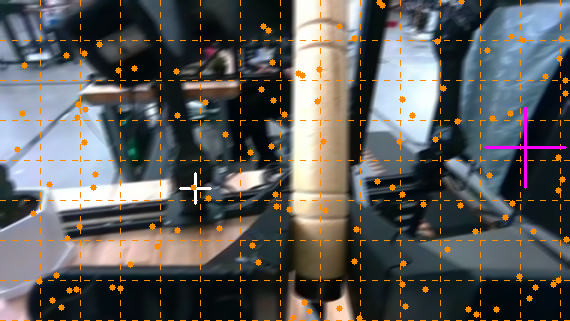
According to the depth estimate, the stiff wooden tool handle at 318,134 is 9cm from the camera.
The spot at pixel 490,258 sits 169cm from the camera.
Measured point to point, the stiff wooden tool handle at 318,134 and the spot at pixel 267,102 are 177cm apart.
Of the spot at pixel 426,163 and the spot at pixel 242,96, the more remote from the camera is the spot at pixel 242,96.
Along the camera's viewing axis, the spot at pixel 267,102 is 181cm out.
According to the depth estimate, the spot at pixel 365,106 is 59cm from the camera.
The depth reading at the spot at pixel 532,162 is 188cm.
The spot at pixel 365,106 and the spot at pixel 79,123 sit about 339cm from each other.
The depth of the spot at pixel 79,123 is 302cm.
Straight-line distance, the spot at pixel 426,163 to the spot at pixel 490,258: 138cm.
